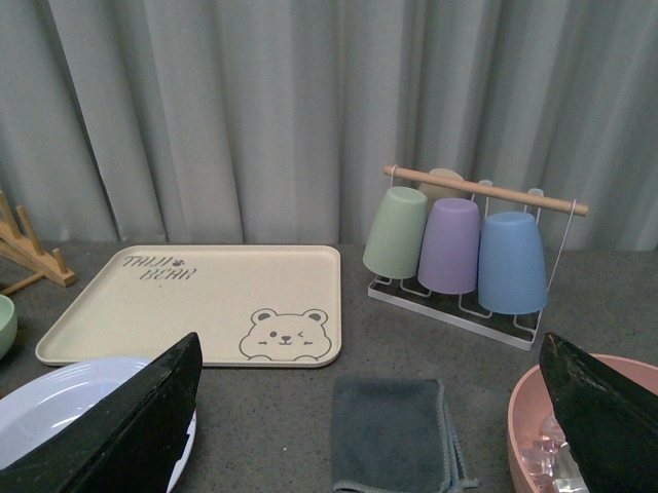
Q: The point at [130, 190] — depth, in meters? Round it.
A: It's roughly 0.70 m from the lens.
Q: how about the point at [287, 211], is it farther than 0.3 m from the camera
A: yes
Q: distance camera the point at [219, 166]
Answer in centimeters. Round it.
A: Somewhere near 68 cm.
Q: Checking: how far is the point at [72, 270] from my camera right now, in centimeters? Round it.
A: About 68 cm from the camera.
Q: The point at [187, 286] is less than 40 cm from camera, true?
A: no
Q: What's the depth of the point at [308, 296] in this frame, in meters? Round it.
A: It's roughly 0.61 m from the lens.
